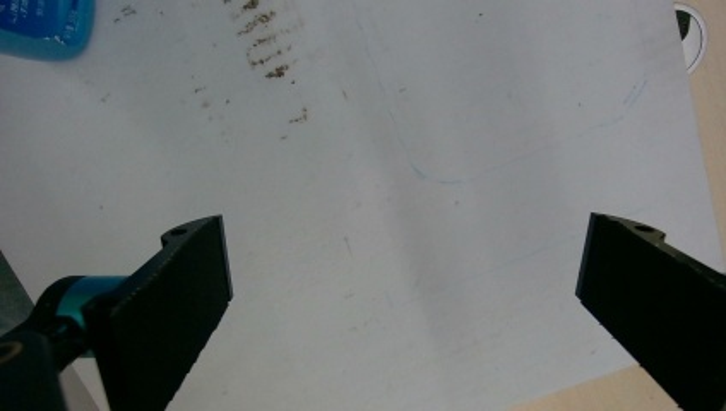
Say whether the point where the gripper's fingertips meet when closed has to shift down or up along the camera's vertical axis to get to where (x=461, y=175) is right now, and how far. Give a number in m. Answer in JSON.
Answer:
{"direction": "up", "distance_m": 0.028}

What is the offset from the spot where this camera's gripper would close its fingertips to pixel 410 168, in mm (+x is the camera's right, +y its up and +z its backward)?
(25, 32, -154)

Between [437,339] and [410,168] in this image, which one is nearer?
[410,168]

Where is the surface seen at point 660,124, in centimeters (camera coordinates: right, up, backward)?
(21.4, 5.8, -26.6)

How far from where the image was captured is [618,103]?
26.2 cm

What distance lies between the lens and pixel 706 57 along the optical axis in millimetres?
277

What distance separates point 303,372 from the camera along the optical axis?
29.5 cm

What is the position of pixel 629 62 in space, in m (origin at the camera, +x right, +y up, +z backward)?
(0.186, 0.099, -0.257)

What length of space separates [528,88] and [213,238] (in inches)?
9.60

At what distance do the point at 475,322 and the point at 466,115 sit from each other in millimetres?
159

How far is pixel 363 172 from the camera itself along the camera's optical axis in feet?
0.87

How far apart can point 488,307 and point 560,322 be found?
6.1cm

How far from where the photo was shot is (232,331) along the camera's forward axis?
28.7 centimetres

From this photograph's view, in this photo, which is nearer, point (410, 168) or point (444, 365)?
point (410, 168)

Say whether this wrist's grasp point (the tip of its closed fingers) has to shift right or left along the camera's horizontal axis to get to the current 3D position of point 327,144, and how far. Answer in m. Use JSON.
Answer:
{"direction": "left", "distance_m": 0.033}

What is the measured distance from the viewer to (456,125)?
26.2 cm

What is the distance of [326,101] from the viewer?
0.26 meters

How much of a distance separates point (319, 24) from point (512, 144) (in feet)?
0.52

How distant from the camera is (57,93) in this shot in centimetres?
25.2

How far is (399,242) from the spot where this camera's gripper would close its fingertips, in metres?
0.17

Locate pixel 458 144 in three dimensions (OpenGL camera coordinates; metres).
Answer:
(0.068, 0.043, -0.264)

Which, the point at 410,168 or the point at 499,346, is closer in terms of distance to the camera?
the point at 410,168

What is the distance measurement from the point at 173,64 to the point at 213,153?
6.4 cm

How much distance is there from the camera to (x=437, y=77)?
25.6 centimetres

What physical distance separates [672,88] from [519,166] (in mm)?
119
